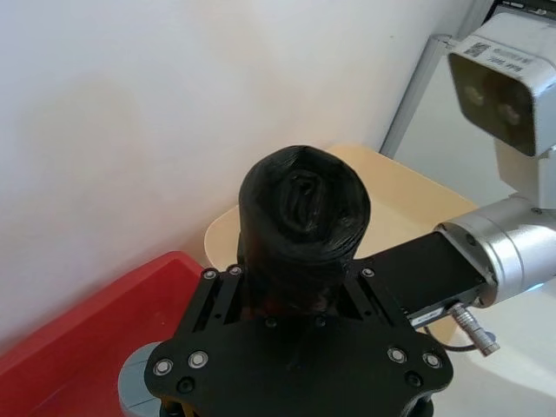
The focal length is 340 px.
Checking: how far is the spot at (287, 379) from my camera right now? (in mm) Answer in JSON.
Answer: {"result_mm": 104}
From where this photo was taken, how far away is the spot at (315, 58)? (in mm) Answer in JSON.
Answer: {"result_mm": 395}
From this vantage point, how far off is the spot at (223, 255)? (in mm) Answer in JSON.
Answer: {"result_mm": 379}
Report the depth value at the spot at (128, 193). (in mm) Answer in JSON.
Answer: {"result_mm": 264}
